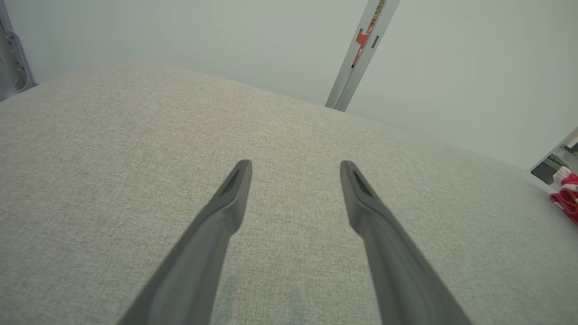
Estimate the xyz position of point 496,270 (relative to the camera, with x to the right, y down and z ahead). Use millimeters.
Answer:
(224, 125, 225)

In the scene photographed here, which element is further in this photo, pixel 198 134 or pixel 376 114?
pixel 376 114

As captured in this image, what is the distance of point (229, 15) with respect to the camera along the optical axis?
23.32 inches

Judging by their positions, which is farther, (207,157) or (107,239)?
(207,157)

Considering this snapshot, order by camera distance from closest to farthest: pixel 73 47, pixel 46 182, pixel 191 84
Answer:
pixel 46 182 → pixel 191 84 → pixel 73 47

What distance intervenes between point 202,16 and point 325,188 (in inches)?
24.12

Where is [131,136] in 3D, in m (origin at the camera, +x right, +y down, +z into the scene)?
(-0.166, -0.020, 0.228)

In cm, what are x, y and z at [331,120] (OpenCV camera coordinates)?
(7.5, -6.3, 39.0)

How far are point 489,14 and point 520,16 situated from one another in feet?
0.334

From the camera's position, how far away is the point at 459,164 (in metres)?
0.401

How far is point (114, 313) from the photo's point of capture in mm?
126

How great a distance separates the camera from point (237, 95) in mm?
368

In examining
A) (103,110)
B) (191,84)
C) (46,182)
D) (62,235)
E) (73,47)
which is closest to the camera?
(62,235)

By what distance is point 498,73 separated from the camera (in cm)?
69.5

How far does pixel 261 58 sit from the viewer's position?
0.661m

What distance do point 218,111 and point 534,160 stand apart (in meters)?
1.341

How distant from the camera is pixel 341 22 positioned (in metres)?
0.607

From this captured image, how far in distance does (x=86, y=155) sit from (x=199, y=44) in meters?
0.551

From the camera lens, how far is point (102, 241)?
0.492 ft

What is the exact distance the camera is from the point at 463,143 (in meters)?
0.857

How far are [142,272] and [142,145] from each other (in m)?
0.130

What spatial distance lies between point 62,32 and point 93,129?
679 mm
